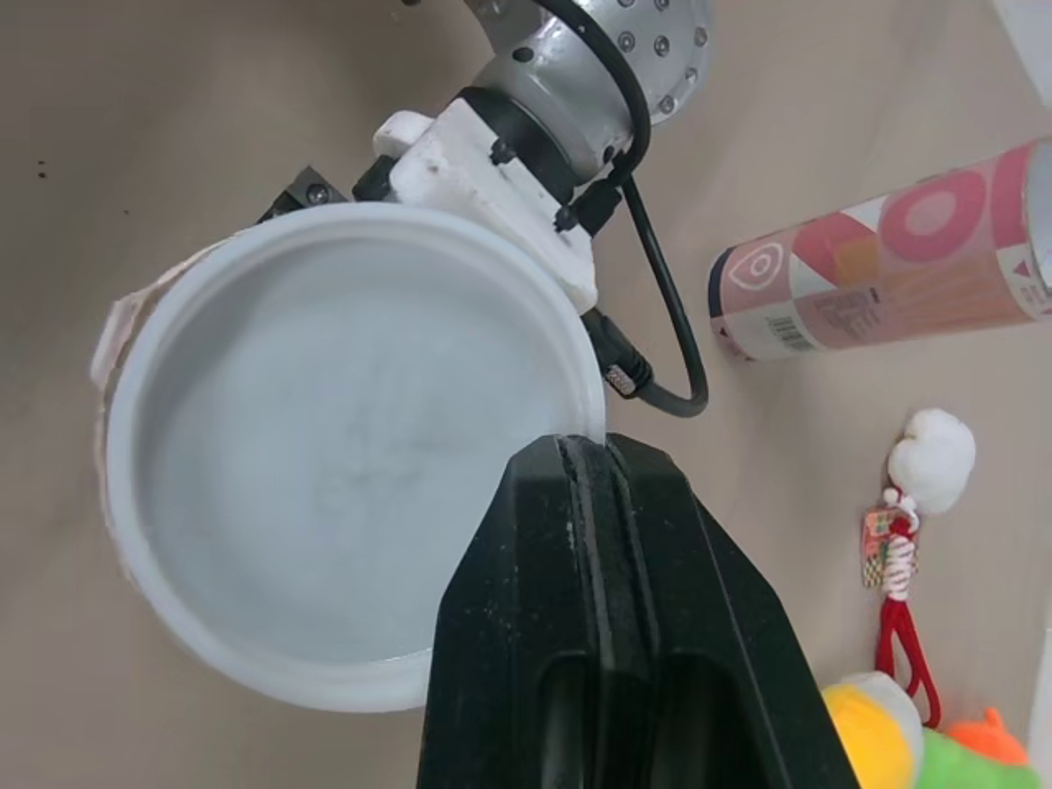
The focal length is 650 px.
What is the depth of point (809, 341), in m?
0.32
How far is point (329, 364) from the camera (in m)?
0.10
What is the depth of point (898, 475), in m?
0.42
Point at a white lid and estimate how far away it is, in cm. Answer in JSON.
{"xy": [331, 393], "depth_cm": 10.2}
